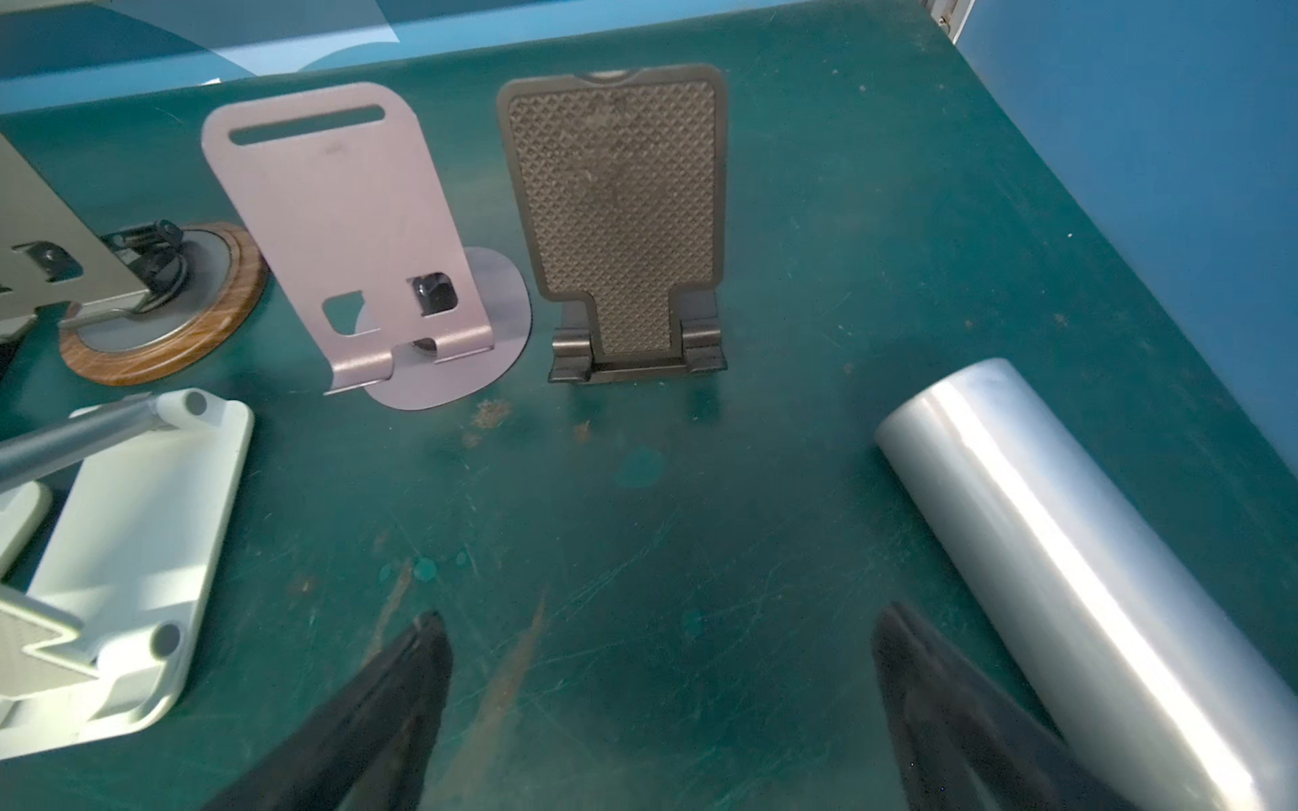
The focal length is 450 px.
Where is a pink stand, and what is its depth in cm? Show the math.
Pixel: (337, 232)
Edge pixels: (280, 284), (444, 198)
Apparent size = √((444 − 280)² + (284 − 198)²) = 185 px
True size ≈ 5.9 cm
Depth = focal length × true size / apparent size = 450 × 5.9 / 185 = 14.4 cm
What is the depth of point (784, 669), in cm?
14.6
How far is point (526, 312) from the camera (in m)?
0.216
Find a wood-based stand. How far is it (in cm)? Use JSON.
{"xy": [165, 315], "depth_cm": 21.6}
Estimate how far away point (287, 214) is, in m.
0.139
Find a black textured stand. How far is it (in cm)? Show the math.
Pixel: (617, 210)
Edge pixels: (609, 74), (635, 377)
Apparent size = √((635 − 609)² + (377 − 74)²) = 304 px
True size ≈ 10.0 cm
Depth = focal length × true size / apparent size = 450 × 10.0 / 304 = 14.8 cm
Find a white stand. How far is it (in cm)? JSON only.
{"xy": [134, 548], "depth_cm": 16.9}
